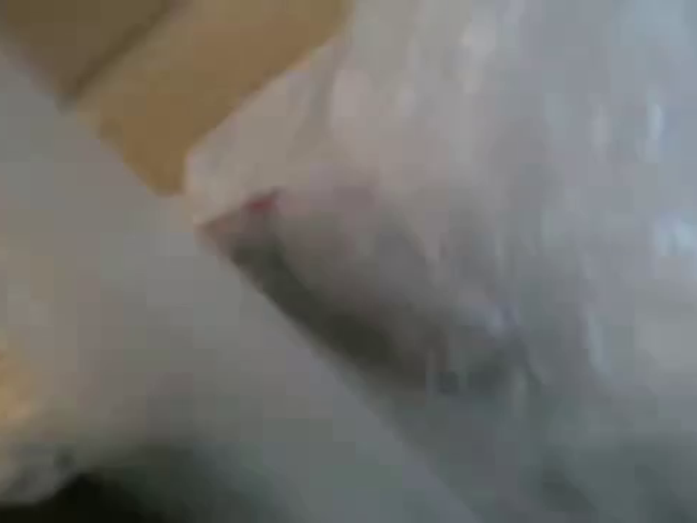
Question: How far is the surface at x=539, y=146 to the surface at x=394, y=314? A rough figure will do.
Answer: 7 cm

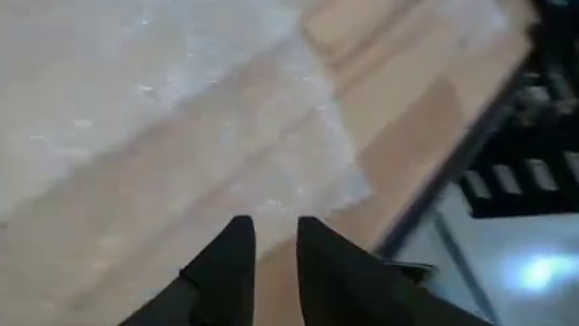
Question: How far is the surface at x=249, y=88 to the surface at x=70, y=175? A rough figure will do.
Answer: 11 cm

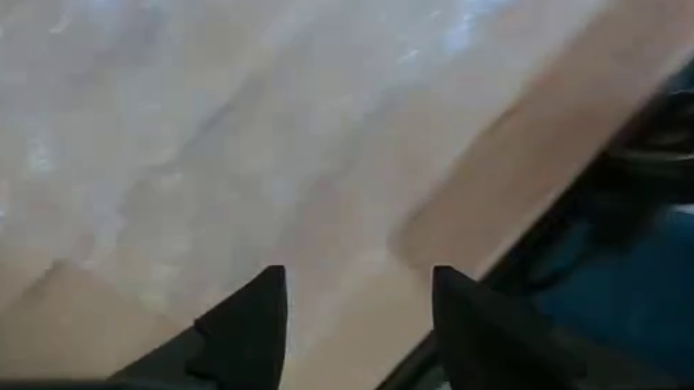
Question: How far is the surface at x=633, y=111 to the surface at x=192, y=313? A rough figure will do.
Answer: 26 cm

